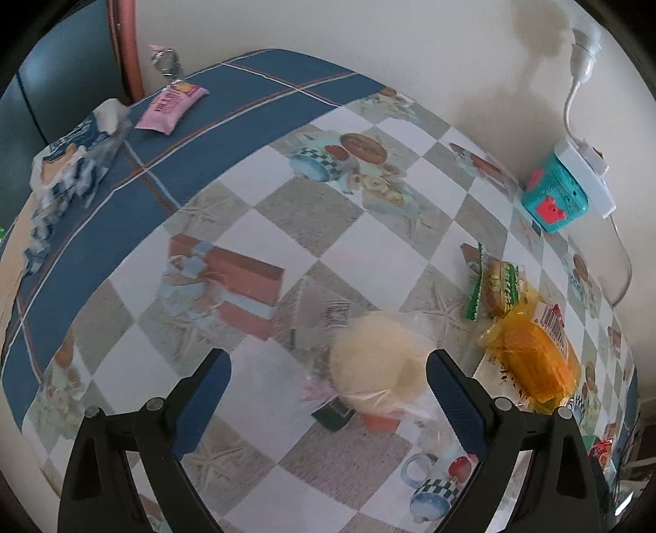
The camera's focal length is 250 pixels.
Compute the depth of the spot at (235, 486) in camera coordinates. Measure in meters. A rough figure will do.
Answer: 0.11
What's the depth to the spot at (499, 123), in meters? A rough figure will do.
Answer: 0.25
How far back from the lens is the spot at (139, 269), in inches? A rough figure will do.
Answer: 6
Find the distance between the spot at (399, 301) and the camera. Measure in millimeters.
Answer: 177
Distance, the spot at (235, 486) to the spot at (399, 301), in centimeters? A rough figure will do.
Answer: 17
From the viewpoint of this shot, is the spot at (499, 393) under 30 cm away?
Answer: yes
